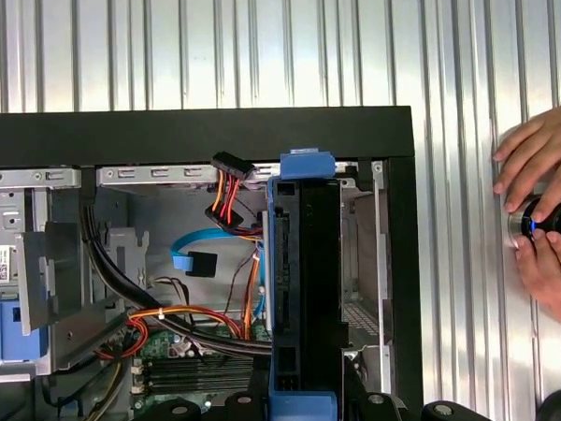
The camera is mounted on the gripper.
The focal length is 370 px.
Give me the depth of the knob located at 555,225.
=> 38.5 cm
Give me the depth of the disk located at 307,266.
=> 11.6 cm
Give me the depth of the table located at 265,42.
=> 42.8 cm
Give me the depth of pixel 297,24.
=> 43.0 cm
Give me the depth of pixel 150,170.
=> 24.7 cm
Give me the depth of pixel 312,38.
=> 43.0 cm
